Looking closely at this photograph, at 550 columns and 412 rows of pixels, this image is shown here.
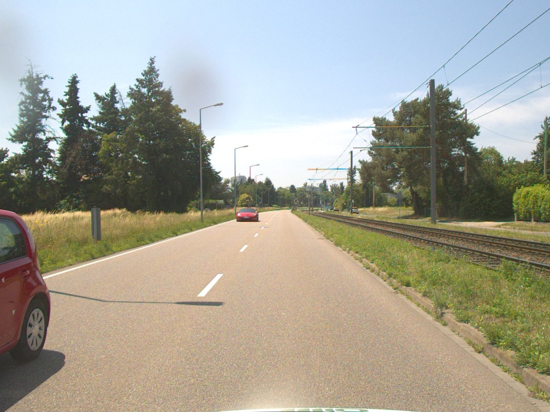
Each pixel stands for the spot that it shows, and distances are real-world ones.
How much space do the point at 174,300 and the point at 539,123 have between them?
6290 cm

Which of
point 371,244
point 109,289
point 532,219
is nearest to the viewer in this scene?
point 109,289

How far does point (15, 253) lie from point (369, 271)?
9011 mm

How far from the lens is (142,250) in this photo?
19.1 m

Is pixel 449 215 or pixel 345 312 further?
pixel 449 215

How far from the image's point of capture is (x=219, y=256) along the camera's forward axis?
16974 millimetres

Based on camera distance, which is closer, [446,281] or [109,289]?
[446,281]

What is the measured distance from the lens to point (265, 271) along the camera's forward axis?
515 inches

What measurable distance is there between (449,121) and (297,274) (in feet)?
174

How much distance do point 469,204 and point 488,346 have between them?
180 feet

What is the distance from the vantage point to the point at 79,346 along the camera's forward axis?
612 cm

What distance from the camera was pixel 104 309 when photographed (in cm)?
834

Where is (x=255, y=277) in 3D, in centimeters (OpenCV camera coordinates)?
(-42, 147, 1192)

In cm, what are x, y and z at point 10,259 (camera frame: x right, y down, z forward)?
(-253, 49, 539)

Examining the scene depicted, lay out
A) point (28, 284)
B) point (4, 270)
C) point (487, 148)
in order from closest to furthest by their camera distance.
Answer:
point (4, 270)
point (28, 284)
point (487, 148)

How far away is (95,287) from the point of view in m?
10.5

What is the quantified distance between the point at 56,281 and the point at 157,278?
5839 mm

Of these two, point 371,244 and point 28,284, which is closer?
point 28,284

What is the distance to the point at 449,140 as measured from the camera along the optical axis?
206ft

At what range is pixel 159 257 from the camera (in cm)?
1653

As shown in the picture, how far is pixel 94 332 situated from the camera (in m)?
6.77

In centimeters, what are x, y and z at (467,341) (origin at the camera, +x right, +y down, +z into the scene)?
(220, 148, 628)

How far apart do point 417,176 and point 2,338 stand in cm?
5862
